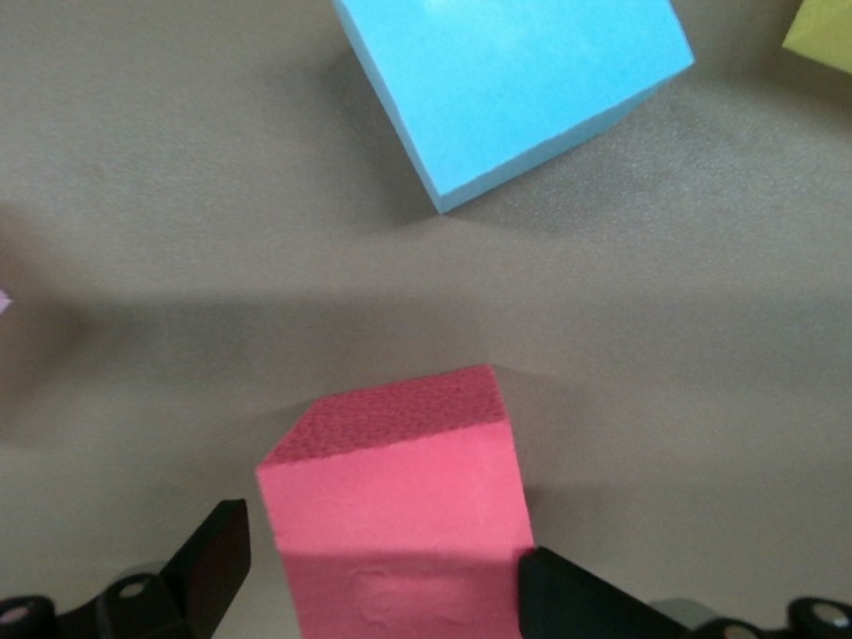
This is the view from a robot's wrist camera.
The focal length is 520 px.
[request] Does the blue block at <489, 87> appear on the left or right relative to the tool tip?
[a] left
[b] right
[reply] b
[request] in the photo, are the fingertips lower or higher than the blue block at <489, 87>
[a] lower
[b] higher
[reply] a
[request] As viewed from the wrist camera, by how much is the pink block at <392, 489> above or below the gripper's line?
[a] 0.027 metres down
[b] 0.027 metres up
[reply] b
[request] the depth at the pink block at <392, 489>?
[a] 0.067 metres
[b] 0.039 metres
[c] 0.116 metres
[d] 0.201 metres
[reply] c
